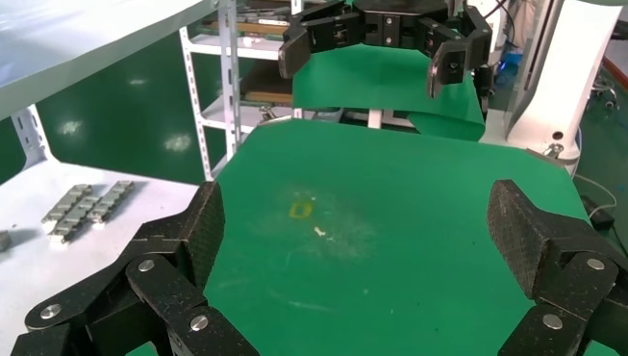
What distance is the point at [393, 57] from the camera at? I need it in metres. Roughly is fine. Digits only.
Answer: 1.38
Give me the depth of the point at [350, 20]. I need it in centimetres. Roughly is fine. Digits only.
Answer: 32
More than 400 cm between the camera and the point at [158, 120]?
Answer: No.
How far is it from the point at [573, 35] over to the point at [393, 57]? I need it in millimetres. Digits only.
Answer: 964
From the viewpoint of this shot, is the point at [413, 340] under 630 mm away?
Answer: Yes.
